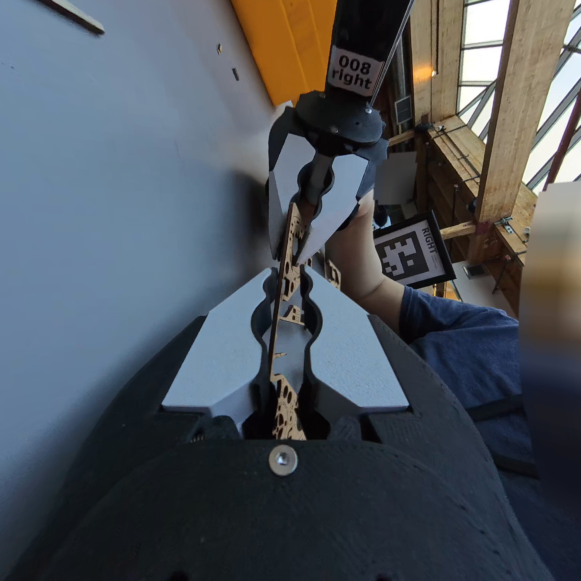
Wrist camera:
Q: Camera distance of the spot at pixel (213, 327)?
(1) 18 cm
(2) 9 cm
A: (2) 9 cm
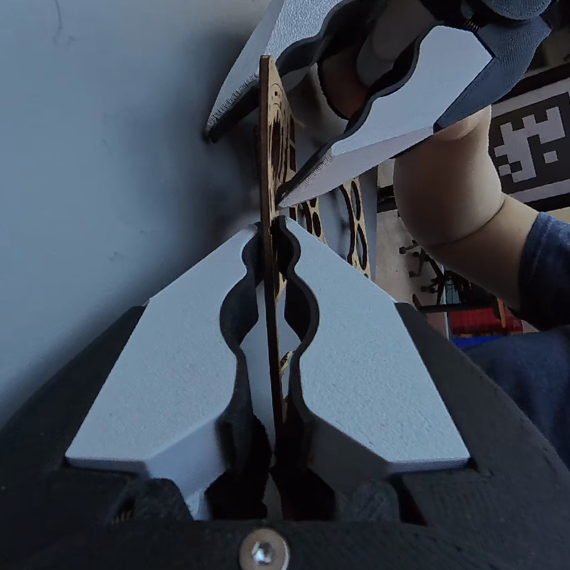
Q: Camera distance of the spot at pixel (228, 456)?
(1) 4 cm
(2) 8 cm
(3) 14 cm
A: (2) 8 cm
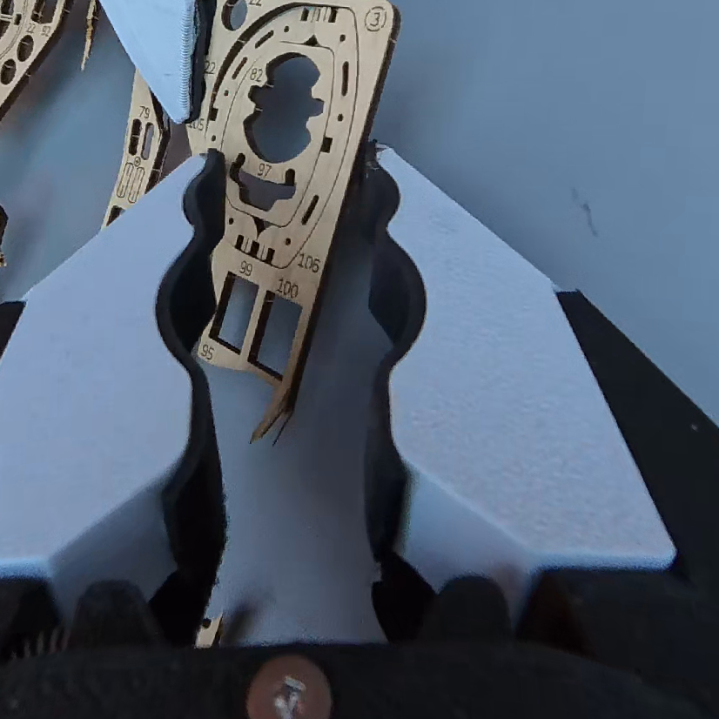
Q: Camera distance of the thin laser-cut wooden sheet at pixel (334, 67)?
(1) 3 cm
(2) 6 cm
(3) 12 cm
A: (3) 12 cm
